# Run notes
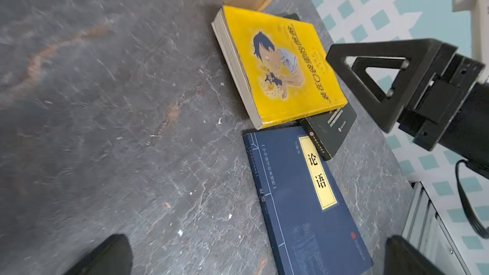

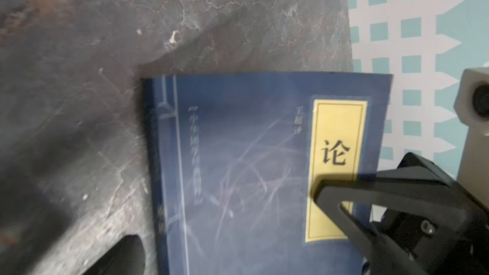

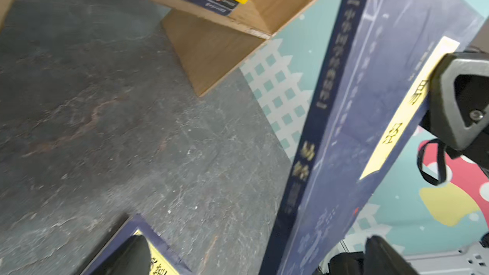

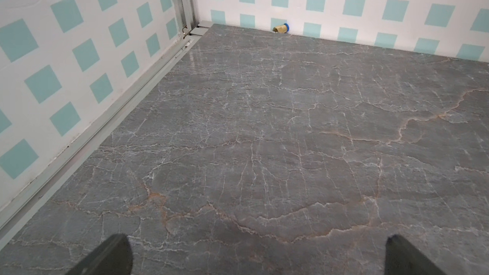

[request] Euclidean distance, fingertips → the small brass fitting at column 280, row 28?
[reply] roughly 0.396 meters
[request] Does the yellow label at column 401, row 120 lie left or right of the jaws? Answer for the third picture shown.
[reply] right
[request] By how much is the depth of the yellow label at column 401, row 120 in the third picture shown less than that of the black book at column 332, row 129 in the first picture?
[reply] 0.245 meters
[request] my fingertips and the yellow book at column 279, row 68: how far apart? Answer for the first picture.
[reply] roughly 0.272 meters
